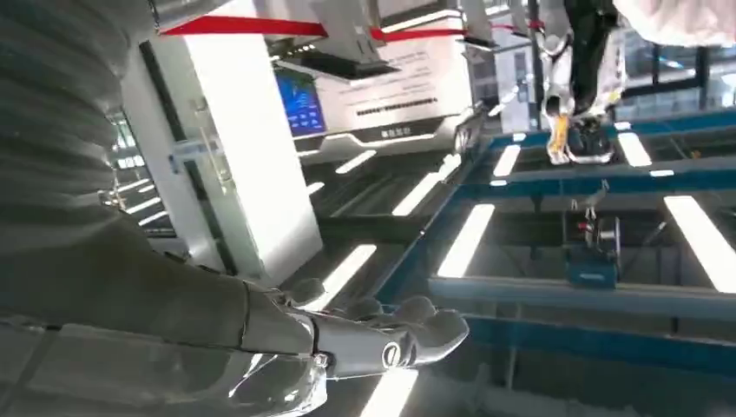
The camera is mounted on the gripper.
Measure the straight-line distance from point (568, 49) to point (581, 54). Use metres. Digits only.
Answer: 0.11
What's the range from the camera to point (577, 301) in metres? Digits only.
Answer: 2.32
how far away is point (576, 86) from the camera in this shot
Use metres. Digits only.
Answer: 1.78
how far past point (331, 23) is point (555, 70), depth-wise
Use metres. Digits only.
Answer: 0.36
